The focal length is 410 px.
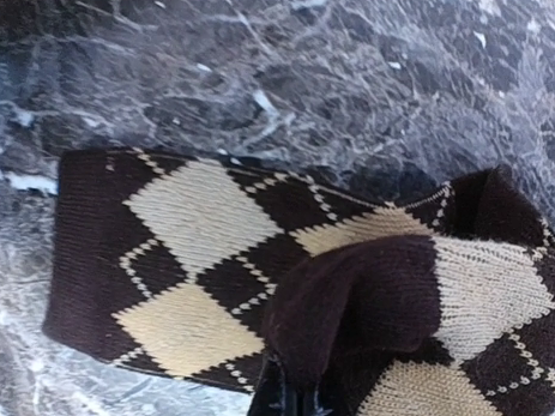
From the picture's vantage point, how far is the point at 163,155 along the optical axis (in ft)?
0.435

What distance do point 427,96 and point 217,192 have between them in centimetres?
7.6

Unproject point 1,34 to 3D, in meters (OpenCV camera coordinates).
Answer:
(-0.117, -0.075, 0.138)

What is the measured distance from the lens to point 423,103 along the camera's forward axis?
0.423ft

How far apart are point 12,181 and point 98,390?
0.289 feet

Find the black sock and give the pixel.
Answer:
(318,303)

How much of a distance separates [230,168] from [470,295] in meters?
0.082

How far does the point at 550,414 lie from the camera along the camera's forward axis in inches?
3.26

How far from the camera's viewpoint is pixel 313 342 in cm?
6.9

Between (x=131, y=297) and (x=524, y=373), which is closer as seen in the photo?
(x=524, y=373)

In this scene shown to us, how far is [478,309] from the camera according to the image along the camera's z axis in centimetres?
7.8

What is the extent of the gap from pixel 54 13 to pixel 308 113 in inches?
4.34

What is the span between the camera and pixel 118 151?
0.438 feet

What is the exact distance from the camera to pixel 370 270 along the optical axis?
76 millimetres

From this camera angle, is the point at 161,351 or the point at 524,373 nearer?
the point at 524,373

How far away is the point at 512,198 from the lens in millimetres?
114

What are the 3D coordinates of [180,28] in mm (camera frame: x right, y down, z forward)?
(-34, -63, 133)
